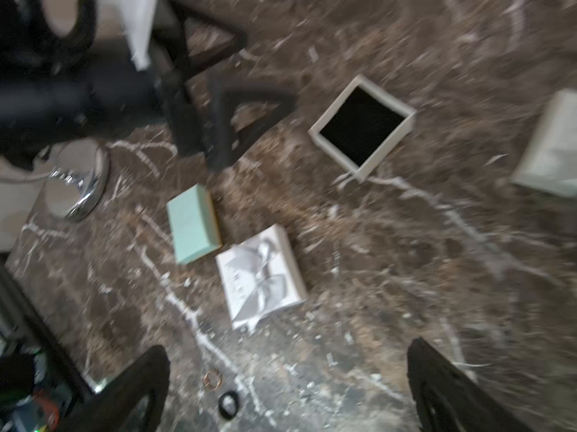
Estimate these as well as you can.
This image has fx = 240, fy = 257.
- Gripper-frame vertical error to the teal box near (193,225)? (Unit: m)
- down by 0.053 m
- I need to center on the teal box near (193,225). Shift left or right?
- left
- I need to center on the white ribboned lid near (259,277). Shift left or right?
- left
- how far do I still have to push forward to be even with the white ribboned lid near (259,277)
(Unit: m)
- 0.124 m
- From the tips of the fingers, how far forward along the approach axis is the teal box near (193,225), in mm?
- 195 mm
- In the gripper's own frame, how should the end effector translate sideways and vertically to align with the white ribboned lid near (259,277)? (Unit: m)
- left by 0.028 m / down by 0.067 m
